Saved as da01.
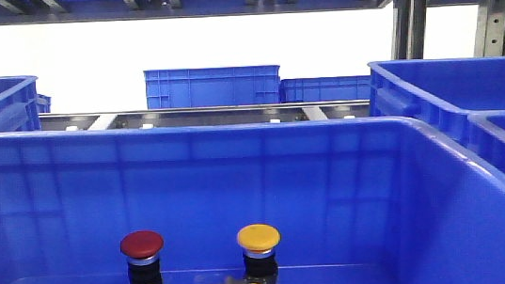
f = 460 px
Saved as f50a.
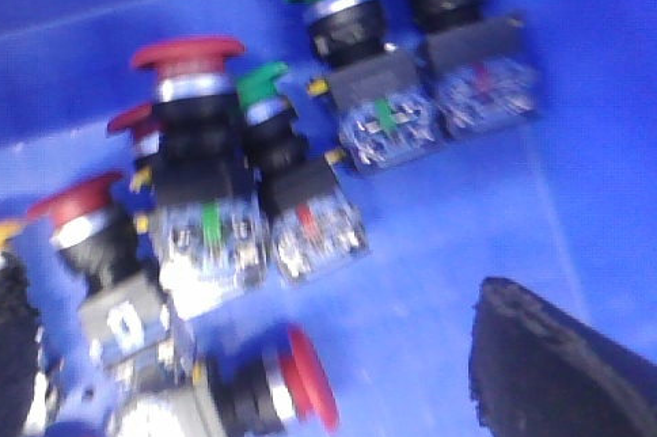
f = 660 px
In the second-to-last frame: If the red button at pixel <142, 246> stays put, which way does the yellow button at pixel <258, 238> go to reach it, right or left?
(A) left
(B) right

A

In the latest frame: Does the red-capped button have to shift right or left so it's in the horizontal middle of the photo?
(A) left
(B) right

B

